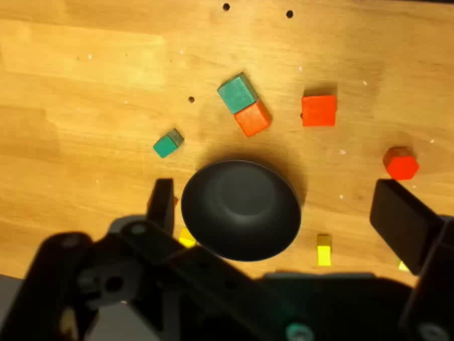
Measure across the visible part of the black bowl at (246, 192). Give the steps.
True size ≈ 17.6 cm
Edge pixels: (186, 183), (295, 237)
Apparent size = √((295 - 186)² + (237 - 183)²) = 122 px
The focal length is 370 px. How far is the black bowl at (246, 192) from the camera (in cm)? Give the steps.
Depth = focal length · true size / apparent size = 370 · 17.6 / 122 = 53.4 cm
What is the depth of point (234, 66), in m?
0.503
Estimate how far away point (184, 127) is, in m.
0.560
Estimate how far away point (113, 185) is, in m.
0.639
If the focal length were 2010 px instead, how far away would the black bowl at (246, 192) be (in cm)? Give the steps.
Depth = focal length · true size / apparent size = 2010 · 17.6 / 122 = 290.0 cm
